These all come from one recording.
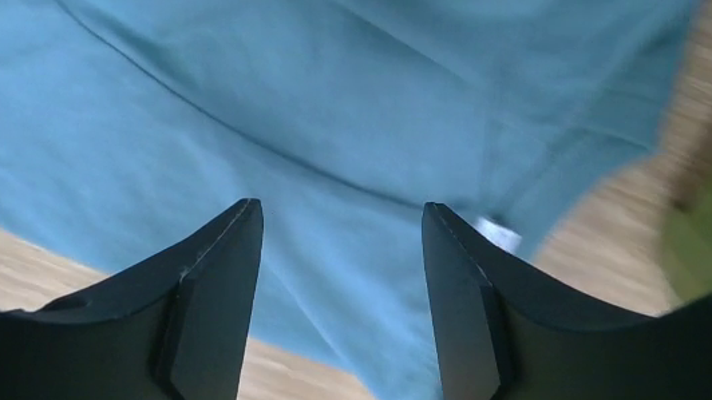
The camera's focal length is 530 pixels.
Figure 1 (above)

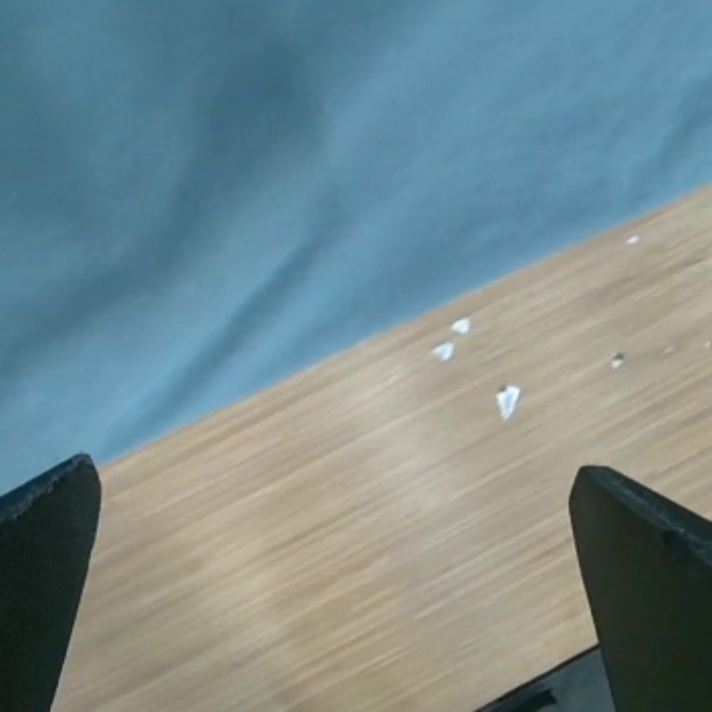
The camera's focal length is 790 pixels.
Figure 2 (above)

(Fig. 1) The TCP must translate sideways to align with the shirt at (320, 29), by one centimetre left.
